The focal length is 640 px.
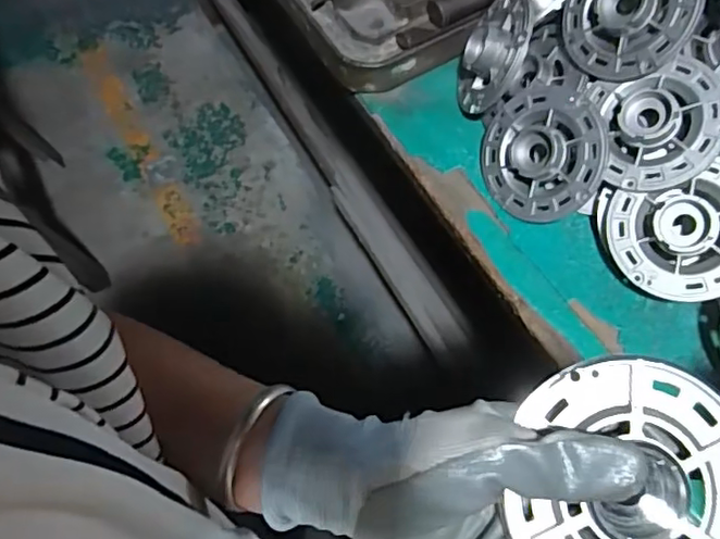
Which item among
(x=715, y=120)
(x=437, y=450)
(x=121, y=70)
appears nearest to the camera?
(x=437, y=450)

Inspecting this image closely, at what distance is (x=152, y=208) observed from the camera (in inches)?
55.09

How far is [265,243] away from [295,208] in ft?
0.339

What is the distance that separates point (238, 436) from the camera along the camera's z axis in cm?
29.8

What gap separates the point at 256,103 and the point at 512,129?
106.3 cm

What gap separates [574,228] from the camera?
0.532 metres

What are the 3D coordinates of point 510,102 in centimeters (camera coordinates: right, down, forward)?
(13.1, -14.5, 53.6)

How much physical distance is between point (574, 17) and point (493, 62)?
7.6cm

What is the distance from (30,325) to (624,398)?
0.769 ft

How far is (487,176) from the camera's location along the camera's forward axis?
549 mm

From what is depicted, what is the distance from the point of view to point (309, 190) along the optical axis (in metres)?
1.383

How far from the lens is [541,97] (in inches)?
20.39

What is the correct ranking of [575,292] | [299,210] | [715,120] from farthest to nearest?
1. [299,210]
2. [575,292]
3. [715,120]

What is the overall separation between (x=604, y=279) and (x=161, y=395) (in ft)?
1.196

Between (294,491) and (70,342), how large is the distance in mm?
109

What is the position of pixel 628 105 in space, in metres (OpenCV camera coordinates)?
(0.209, -0.128, 0.478)

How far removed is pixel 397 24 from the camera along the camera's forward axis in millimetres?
585

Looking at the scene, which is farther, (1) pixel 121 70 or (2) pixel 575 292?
(1) pixel 121 70

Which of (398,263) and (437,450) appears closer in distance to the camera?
(437,450)

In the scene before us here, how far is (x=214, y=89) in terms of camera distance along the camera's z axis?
59.55 inches

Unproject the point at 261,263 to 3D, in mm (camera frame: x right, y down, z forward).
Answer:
(-200, -14, 1331)

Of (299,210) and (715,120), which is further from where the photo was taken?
(299,210)

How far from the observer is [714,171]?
45.7 centimetres
